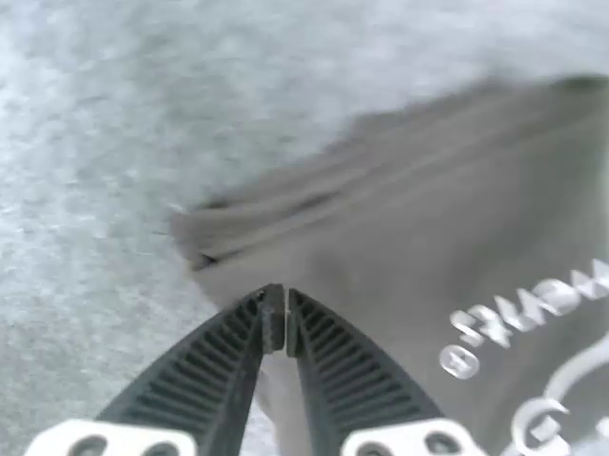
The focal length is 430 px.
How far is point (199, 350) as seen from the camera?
10.0 cm

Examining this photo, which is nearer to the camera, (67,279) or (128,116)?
(128,116)

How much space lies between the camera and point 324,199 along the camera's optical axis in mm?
161

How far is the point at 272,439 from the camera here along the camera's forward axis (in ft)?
0.685

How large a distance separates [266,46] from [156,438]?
0.122 meters

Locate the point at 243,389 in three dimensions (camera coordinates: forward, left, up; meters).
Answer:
(0.100, 0.014, -0.037)

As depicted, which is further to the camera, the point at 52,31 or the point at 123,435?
the point at 52,31

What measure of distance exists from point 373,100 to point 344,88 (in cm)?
1.2

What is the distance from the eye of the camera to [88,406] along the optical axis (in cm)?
20.0

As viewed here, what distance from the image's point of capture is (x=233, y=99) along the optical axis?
0.500 ft

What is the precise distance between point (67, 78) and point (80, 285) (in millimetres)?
81

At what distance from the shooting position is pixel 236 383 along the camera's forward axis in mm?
93

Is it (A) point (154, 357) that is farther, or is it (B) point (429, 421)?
(A) point (154, 357)

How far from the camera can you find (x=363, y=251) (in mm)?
165

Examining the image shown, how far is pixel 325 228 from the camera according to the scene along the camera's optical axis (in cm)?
16.2

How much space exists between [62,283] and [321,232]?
0.108 metres

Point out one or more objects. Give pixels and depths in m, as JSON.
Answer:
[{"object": "black shirt", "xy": [429, 228], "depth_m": 0.161}]

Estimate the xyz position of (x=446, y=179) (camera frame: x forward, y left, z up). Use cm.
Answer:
(15.6, -5.2, 1.8)
